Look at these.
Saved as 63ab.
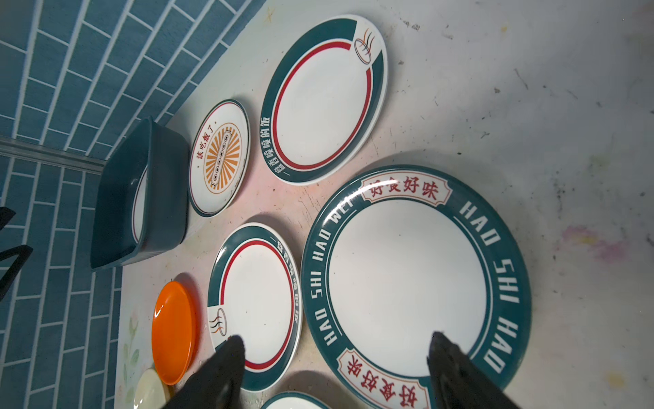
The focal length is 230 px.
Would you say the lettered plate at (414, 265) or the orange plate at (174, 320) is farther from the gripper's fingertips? The orange plate
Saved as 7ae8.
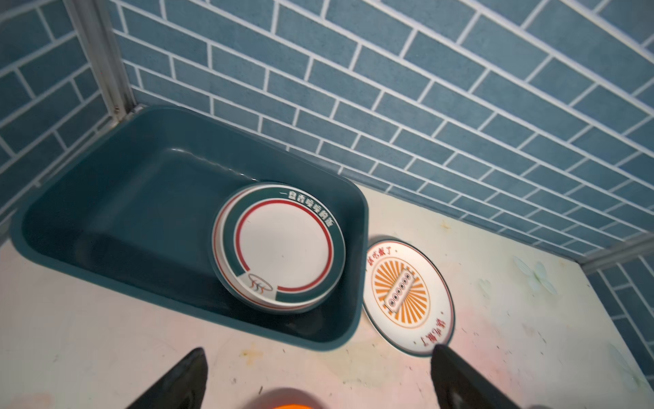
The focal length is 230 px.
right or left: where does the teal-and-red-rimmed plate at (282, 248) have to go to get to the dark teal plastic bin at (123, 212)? Left
